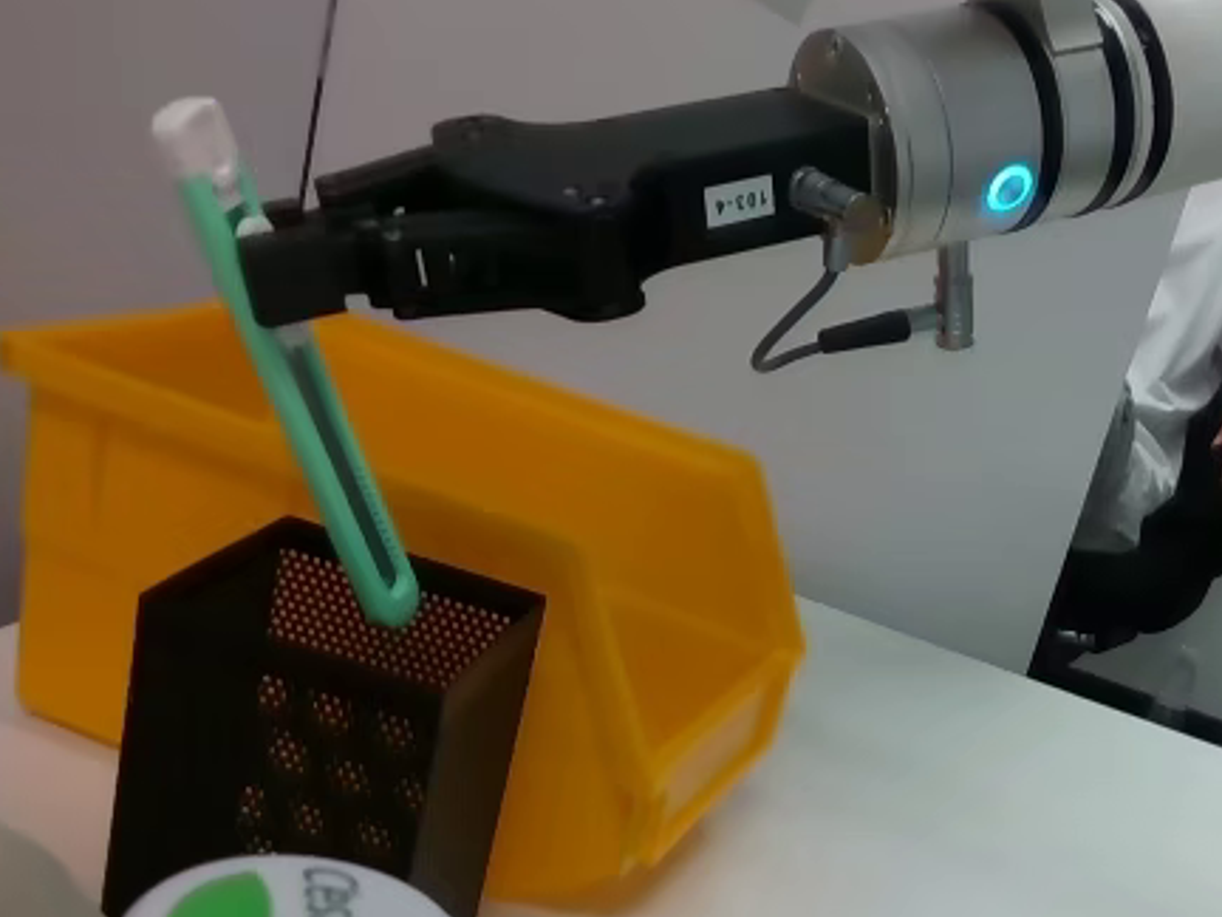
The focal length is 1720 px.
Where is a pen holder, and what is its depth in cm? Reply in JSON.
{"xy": [289, 725], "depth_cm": 38.0}
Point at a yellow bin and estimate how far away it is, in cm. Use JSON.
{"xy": [561, 493], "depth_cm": 58.8}
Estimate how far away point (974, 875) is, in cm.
60.5
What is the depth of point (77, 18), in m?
0.621
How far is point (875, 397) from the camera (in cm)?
82.7
